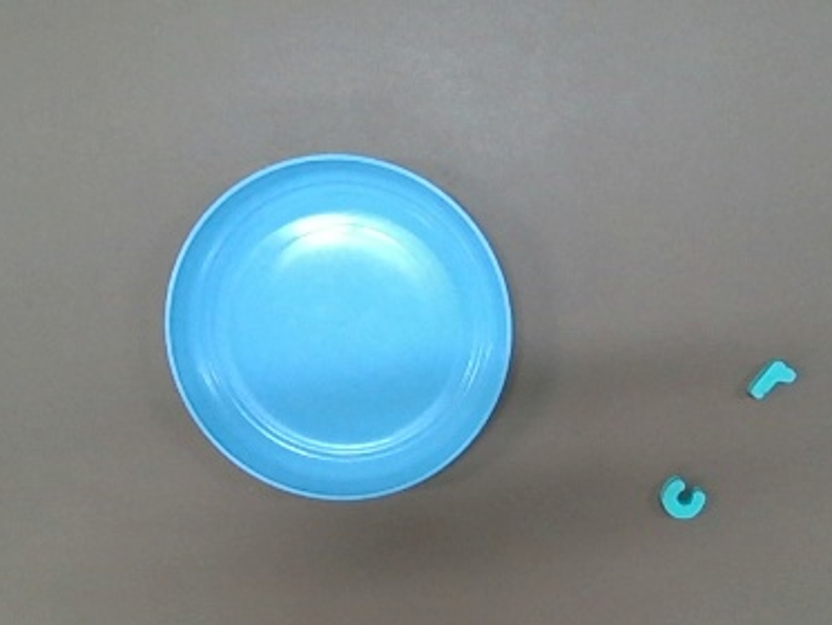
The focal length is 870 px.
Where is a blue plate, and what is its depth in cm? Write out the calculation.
Location: (340, 324)
Opposite edges: (166, 327), (514, 327)
Size in the image = 514 - 166 = 348 px
True size ≈ 19.8 cm
Distance from the camera = focal length × true size / size in the image = 870 × 19.8 / 348 = 49.5 cm
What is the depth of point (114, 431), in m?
0.531
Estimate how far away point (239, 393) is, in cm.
51.2
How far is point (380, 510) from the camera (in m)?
0.531
